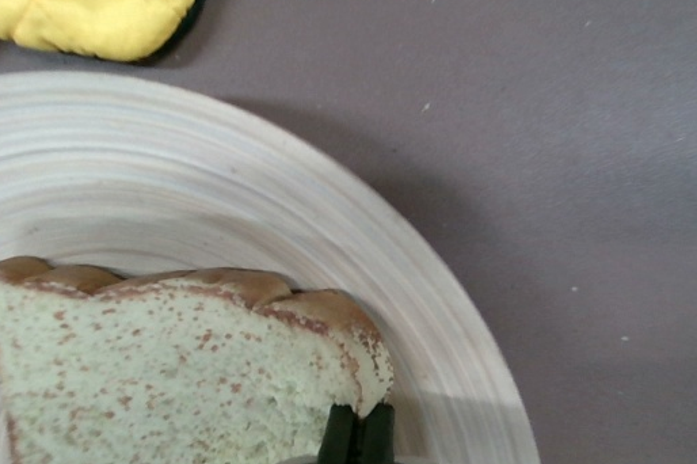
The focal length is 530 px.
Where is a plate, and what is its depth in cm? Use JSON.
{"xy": [132, 175], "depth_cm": 16.1}
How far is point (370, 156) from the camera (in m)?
0.188
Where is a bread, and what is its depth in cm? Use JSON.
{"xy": [147, 385], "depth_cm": 15.0}
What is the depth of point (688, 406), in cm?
18.8
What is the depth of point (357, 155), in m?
0.188
